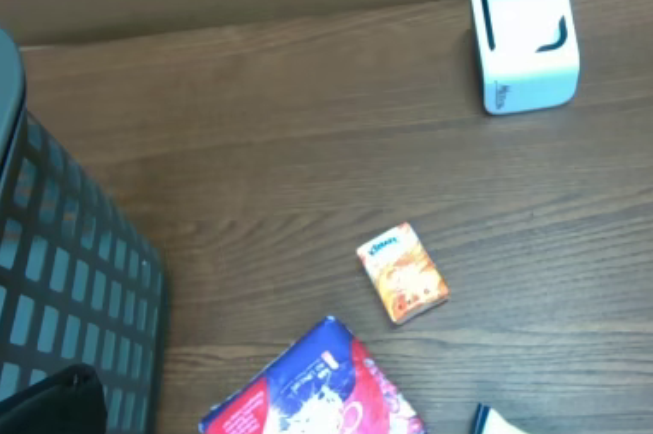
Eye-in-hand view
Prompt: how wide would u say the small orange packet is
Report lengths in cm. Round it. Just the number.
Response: 5

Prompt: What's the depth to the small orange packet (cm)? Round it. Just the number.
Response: 48

